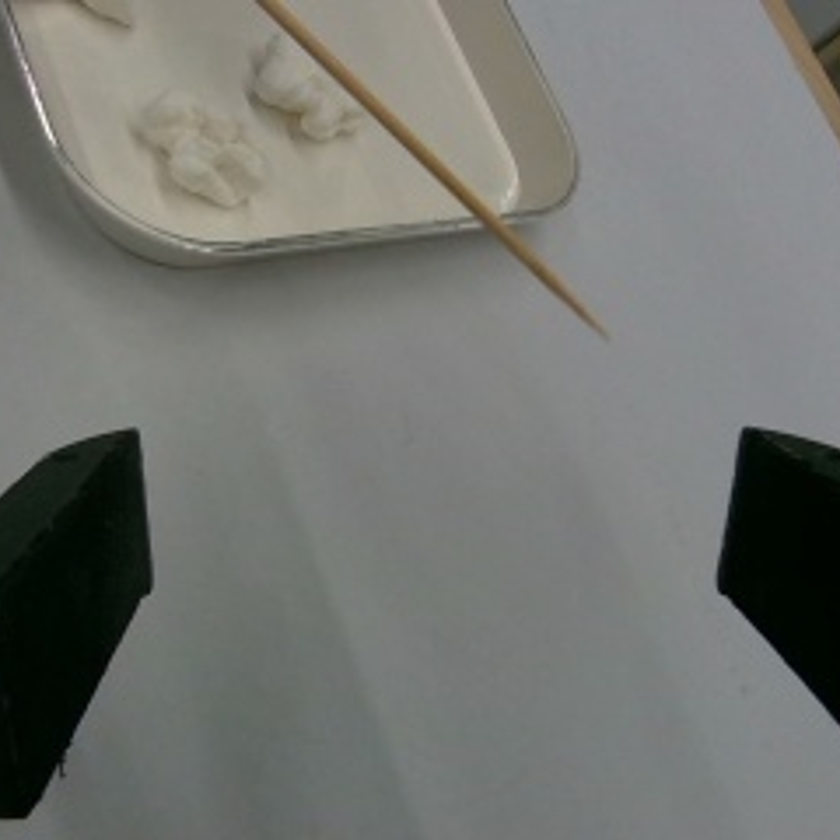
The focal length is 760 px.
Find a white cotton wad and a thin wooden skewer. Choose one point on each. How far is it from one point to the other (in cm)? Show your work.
White cotton wad: pixel (299, 89), depth ≈ 18.5 cm
Thin wooden skewer: pixel (498, 232), depth ≈ 19.7 cm
Gap in the image plane ≈ 6.0 cm
Depth gap = 19.7 - 18.5 = 1.2 cm
Straight-line distance = √(gap in the image plane² + depth gap²) = √(6.0² + 1.2²) = 6.1 cm
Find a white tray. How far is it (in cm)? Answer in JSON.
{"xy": [435, 50], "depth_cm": 23.3}
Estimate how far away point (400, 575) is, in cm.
16.5
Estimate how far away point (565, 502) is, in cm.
19.6
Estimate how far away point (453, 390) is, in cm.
19.1
